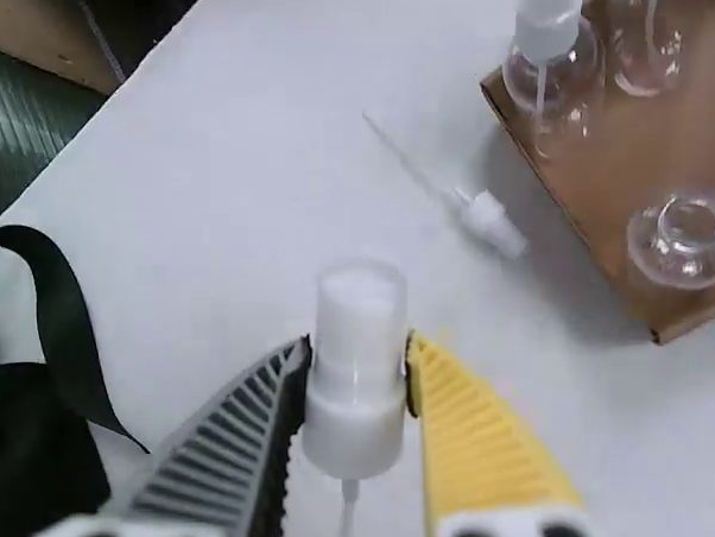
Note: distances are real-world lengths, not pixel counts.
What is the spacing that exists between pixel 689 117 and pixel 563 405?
169 mm

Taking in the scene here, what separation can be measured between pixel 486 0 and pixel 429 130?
90mm

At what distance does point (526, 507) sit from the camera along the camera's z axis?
0.270 feet

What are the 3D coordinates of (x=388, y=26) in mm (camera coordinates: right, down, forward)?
(22, -169, 374)

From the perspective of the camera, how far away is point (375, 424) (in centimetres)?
11.9

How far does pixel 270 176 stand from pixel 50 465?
0.284 m

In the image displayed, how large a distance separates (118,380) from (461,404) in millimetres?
389

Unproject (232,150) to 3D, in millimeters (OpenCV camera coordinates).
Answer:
(-97, -92, 417)

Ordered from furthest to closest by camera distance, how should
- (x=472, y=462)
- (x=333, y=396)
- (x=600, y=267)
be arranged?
(x=600, y=267)
(x=333, y=396)
(x=472, y=462)

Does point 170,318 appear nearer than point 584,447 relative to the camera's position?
No

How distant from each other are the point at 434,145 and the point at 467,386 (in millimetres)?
260

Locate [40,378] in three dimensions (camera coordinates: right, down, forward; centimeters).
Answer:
(-26.5, 9.2, 45.4)

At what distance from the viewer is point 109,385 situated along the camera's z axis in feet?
1.415

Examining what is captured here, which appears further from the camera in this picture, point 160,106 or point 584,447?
point 160,106

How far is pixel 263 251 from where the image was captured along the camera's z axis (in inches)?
15.45

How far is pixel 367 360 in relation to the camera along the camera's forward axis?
0.117 metres

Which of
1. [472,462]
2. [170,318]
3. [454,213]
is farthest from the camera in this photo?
[170,318]

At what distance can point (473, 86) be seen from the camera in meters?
0.343

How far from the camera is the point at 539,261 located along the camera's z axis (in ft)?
1.024

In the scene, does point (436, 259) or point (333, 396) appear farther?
point (436, 259)

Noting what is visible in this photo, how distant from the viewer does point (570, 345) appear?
0.299 metres

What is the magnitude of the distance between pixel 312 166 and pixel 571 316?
7.92 inches

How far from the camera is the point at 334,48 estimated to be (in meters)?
0.391
